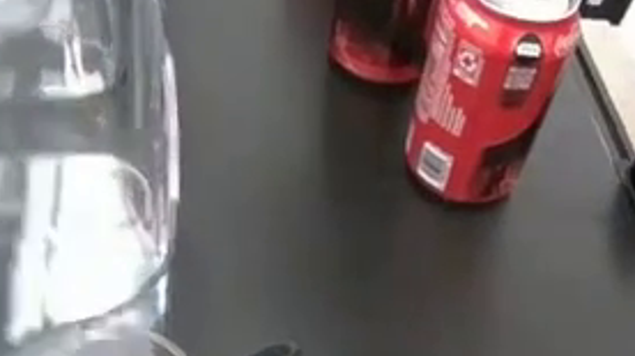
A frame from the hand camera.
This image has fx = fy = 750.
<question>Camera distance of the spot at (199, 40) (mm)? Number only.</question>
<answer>458</answer>
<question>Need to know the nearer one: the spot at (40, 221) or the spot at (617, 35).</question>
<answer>spot at (40, 221)</answer>
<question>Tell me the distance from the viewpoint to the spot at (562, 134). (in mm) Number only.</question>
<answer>437</answer>
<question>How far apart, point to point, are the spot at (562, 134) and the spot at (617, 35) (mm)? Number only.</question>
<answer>1469</answer>
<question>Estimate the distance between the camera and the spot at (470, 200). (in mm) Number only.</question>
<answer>390</answer>
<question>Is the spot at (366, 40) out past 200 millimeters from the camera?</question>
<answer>Yes</answer>
